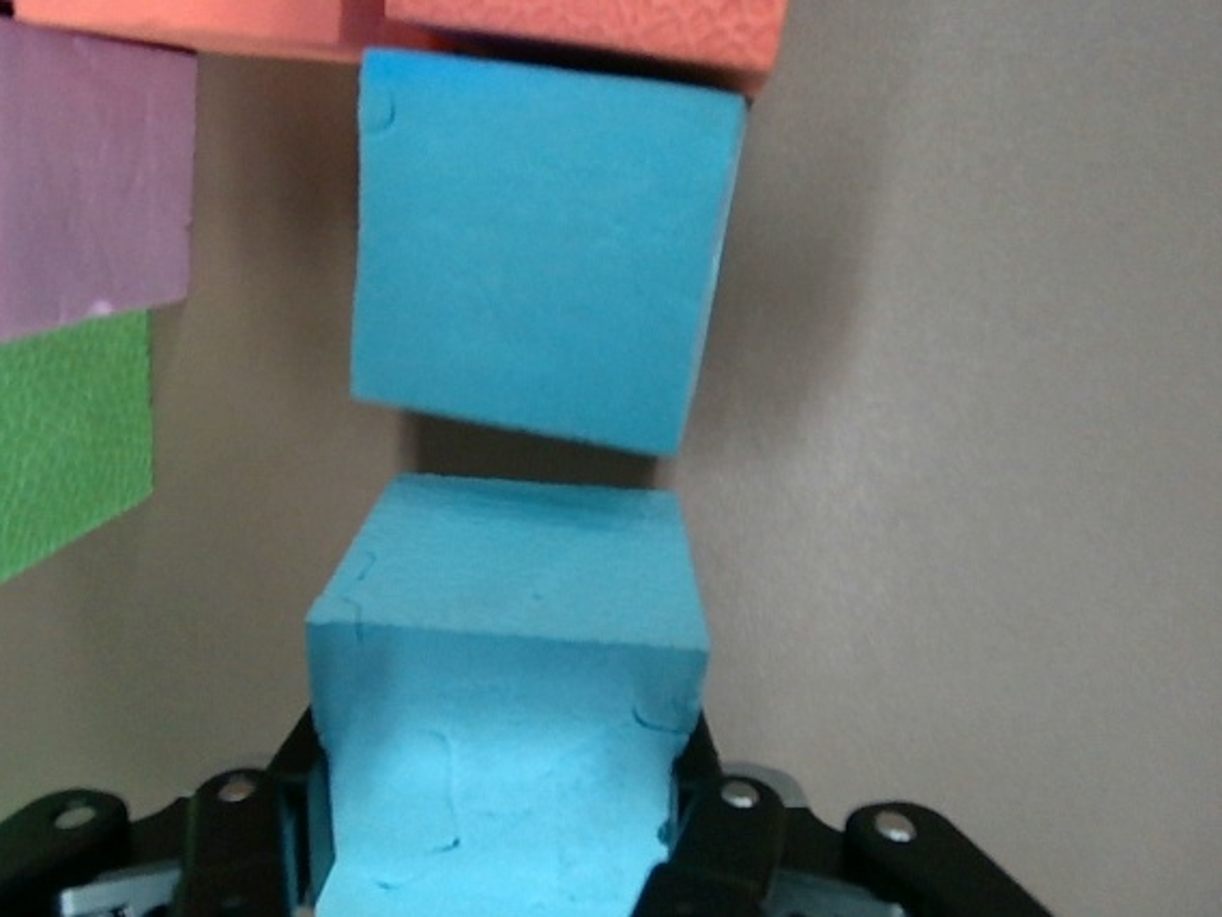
**will need to grip the blue block near (544, 205), how wide is it
(Unit: metres)**
Roughly 0.059 metres.

**Could you figure out which of the blue block near (544, 205) and the pink block near (28, 147) is farther away?**
The pink block.

